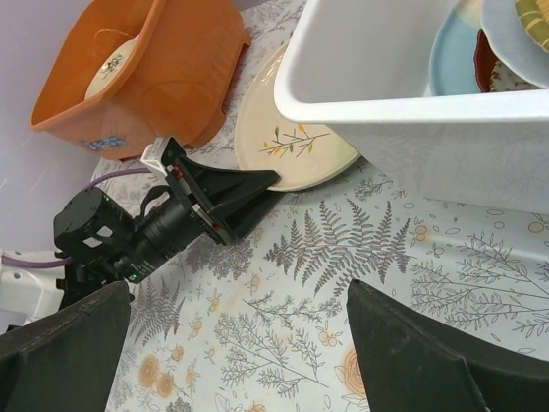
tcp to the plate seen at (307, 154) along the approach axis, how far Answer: 24.4 cm
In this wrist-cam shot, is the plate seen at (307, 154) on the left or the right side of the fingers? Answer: right
